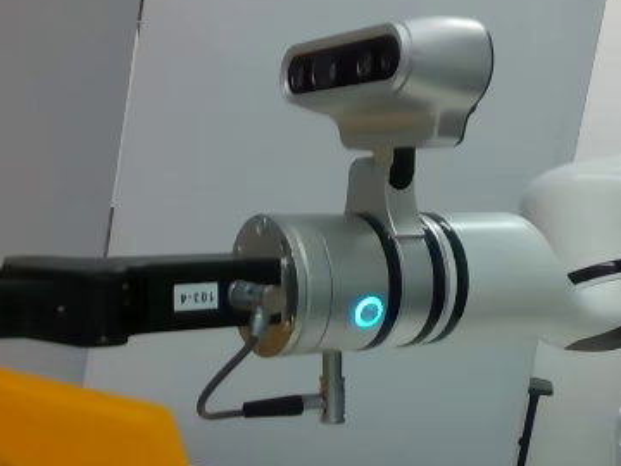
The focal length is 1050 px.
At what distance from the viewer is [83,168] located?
2.814 feet

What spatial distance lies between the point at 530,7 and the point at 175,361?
0.43m

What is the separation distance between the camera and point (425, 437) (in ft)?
3.06

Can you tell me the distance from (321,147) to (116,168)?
17.8 cm

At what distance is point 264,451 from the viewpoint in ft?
3.06

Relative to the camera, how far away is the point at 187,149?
0.92 m

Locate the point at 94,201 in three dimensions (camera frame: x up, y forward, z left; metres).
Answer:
(0.026, 0.886, 0.181)

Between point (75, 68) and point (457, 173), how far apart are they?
1.095 feet

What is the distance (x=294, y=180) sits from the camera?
36.19 inches

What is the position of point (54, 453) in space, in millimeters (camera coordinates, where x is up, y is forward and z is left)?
(-115, 546, 134)

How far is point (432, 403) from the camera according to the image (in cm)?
93.3

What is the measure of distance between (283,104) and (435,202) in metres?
0.16

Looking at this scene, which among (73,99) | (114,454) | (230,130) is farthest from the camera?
(230,130)

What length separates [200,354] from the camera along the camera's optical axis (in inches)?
36.51

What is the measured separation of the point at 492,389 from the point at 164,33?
422 mm

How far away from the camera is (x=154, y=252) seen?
922mm

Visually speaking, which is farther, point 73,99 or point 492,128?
point 492,128

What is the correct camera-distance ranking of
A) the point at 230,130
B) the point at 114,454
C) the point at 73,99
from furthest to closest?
1. the point at 230,130
2. the point at 73,99
3. the point at 114,454

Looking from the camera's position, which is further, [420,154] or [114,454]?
[420,154]

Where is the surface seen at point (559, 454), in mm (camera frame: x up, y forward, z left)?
(-567, 2652, -636)

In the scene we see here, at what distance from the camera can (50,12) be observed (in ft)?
2.51

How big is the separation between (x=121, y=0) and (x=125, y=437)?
0.45 metres
